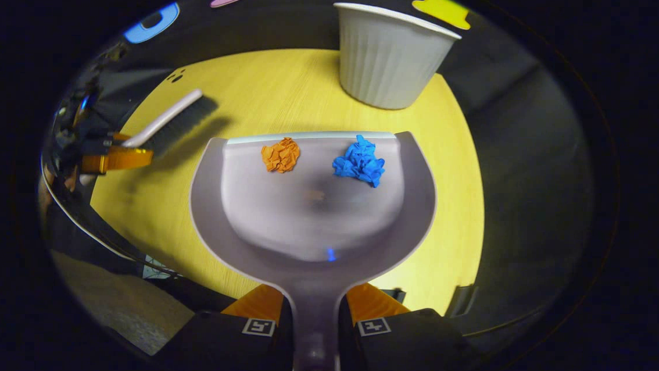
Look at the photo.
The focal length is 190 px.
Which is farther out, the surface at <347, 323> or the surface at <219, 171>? The surface at <219, 171>
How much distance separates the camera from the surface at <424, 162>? Approx. 14.3 cm
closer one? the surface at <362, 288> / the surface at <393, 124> The surface at <362, 288>
